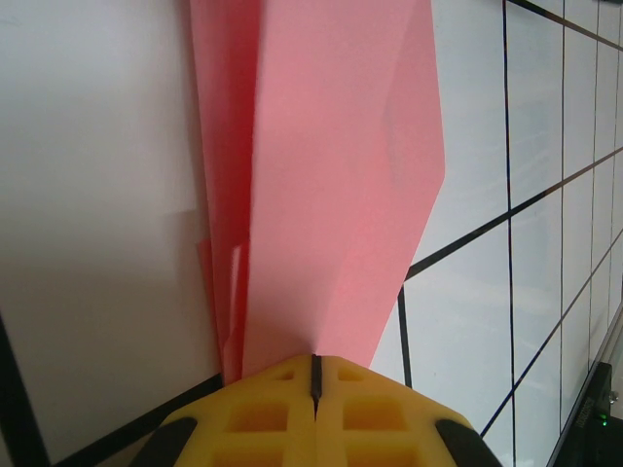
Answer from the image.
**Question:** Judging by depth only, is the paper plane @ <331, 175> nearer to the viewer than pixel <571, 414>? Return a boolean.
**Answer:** true

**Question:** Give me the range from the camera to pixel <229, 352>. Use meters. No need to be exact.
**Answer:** Somewhere near 0.08 m.

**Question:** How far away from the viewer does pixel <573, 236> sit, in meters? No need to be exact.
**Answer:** The depth is 0.29 m.

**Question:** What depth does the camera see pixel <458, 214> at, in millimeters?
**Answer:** Looks like 153 mm.

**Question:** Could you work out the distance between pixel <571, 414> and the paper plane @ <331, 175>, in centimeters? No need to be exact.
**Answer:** approx 37 cm

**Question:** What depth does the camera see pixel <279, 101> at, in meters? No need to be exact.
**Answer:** Maybe 0.08 m.

